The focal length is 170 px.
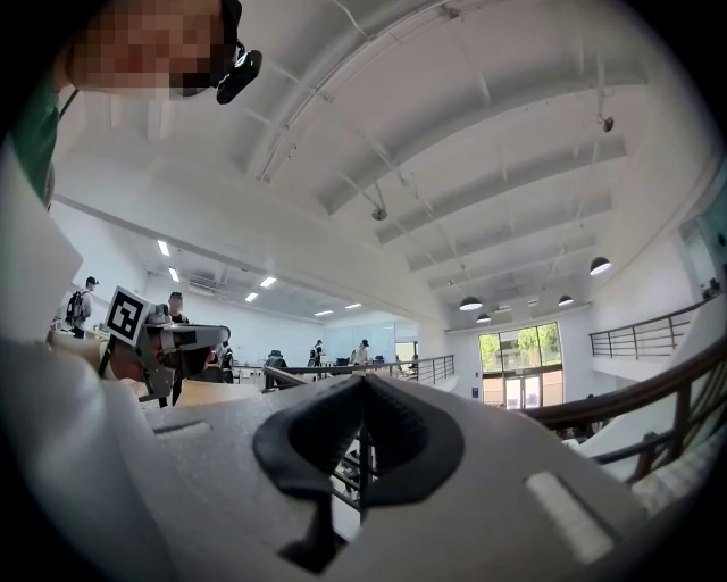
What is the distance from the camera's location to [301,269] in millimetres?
2439

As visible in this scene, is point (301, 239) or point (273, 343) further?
point (273, 343)

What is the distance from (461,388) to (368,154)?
8.542 meters

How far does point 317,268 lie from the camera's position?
2655mm

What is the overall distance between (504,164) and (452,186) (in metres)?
0.974

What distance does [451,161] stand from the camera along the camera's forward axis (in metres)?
2.099

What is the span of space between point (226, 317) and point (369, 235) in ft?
19.715

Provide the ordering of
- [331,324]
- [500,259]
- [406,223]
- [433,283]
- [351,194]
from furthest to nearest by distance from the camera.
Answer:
1. [331,324]
2. [433,283]
3. [500,259]
4. [406,223]
5. [351,194]

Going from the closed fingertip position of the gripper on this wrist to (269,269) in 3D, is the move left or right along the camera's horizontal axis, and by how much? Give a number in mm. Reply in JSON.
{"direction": "left", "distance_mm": 1233}

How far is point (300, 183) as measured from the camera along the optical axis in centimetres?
245.9

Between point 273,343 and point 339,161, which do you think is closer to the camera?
point 339,161

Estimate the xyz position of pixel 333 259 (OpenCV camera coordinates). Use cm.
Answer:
(-55.0, -53.0, 295.3)

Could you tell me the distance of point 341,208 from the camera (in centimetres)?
279.6

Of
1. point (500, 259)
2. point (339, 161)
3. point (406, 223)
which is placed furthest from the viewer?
point (500, 259)

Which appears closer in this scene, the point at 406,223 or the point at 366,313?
the point at 406,223

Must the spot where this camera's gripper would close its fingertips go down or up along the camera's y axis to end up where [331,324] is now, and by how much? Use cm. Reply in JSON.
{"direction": "down", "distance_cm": 146.0}

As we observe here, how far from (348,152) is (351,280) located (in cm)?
208.5

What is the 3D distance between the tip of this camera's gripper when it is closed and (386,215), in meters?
2.257

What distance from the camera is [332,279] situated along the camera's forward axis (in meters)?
2.841

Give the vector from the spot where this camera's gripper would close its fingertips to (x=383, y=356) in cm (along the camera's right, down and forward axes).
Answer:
(68.7, 237.9, 593.0)

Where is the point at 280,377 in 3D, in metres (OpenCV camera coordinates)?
(-0.796, 0.826, 1.416)

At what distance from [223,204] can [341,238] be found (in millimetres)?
2036

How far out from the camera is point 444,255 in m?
4.359

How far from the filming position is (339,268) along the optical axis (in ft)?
9.871

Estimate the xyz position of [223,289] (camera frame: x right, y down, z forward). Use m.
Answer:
(-5.420, -0.027, 5.491)

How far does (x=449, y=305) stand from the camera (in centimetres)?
704.9

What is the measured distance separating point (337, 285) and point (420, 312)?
311.8cm
